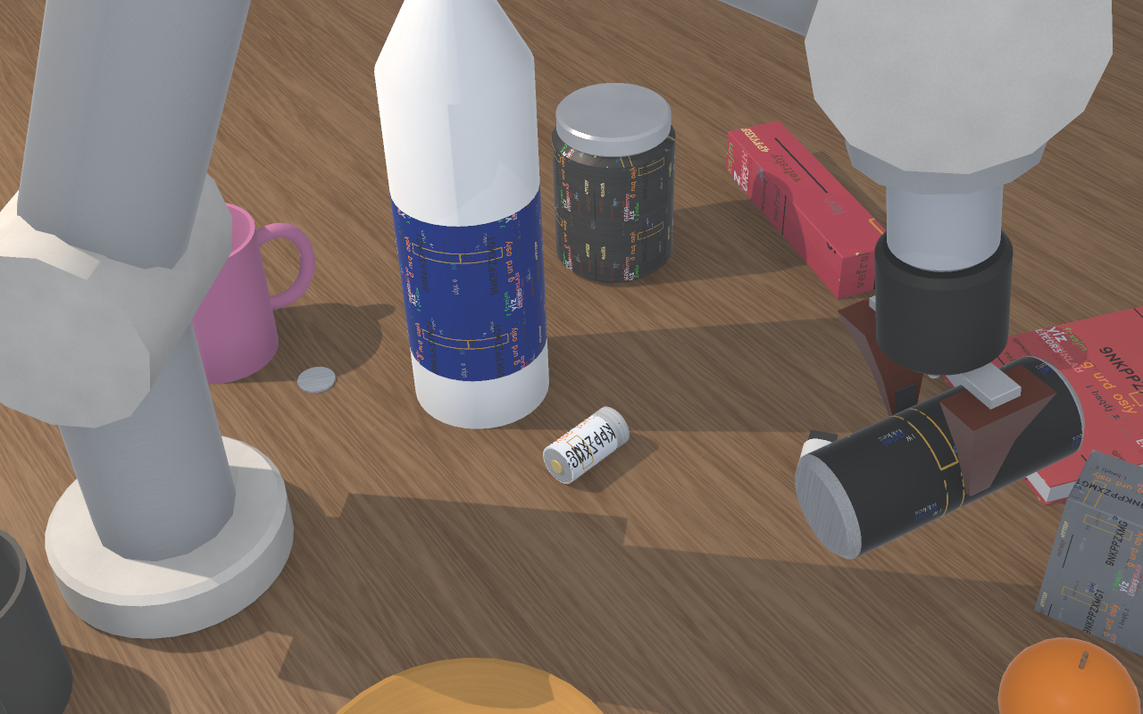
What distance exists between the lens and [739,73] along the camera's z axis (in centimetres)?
122.0

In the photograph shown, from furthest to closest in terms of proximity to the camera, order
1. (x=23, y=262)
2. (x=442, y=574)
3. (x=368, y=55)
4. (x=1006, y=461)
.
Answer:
(x=368, y=55)
(x=442, y=574)
(x=1006, y=461)
(x=23, y=262)

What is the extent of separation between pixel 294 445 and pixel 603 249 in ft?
0.84

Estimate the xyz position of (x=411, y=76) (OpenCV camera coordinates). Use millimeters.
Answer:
(-84, -148, 725)

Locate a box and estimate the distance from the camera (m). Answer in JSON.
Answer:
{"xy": [806, 206], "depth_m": 0.990}

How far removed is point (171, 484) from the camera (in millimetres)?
717

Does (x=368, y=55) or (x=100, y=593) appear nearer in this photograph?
(x=100, y=593)

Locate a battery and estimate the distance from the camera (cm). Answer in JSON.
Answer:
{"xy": [586, 444], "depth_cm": 82.4}

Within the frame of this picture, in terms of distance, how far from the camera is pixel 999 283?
0.57 metres

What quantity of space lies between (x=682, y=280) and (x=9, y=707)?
525mm

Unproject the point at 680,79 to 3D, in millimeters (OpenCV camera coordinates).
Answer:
(97, -245, 1214)

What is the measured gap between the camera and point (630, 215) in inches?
37.14

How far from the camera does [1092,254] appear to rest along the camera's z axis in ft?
3.27

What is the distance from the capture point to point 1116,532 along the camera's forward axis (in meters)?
0.69

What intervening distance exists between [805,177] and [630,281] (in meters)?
0.16

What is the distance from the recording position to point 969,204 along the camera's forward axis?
54.6cm

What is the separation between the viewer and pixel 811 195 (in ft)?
3.28

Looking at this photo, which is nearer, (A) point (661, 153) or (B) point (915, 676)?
(B) point (915, 676)

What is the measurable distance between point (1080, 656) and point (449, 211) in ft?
1.31
